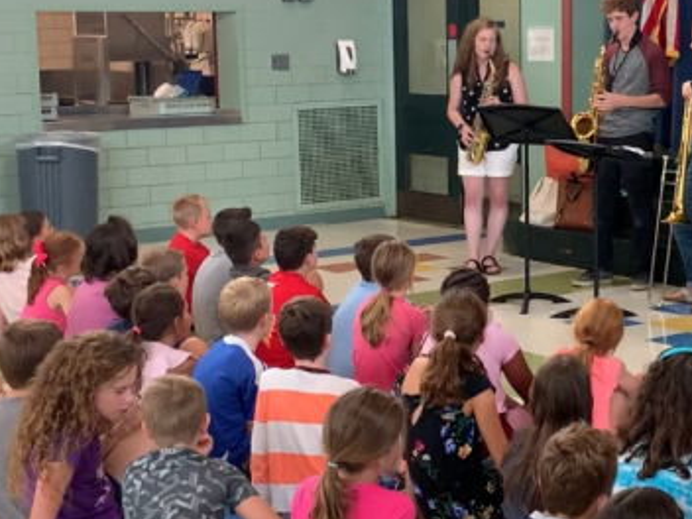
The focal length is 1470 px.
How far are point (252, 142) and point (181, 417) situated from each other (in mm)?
8030

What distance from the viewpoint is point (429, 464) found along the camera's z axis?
437 cm

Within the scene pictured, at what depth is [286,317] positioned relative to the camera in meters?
4.40

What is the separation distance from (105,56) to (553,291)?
6218 millimetres

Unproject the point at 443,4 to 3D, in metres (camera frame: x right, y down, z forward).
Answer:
(0.77, -2.00, 11.49)

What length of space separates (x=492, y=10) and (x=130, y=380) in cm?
748

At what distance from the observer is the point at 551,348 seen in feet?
23.4

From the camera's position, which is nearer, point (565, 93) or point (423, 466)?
point (423, 466)

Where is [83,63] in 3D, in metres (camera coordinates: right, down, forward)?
(-2.36, -1.77, 13.54)

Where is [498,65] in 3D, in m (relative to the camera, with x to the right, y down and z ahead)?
(0.96, -1.22, 9.17)

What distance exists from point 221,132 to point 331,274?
94.6 inches

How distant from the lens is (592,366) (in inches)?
167

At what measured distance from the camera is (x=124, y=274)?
553 centimetres

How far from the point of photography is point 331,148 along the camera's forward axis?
11991 millimetres

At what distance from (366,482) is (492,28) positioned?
6.24m

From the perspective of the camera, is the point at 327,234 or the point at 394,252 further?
the point at 327,234

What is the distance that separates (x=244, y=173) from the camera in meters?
11.6

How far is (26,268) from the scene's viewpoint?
6894mm

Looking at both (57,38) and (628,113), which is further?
(57,38)

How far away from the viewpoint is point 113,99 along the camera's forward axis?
13414 mm

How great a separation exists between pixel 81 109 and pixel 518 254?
3928mm

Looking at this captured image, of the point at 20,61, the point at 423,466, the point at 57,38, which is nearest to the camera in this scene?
the point at 423,466

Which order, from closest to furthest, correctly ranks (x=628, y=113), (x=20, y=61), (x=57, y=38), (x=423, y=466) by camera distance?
(x=423, y=466) → (x=628, y=113) → (x=20, y=61) → (x=57, y=38)
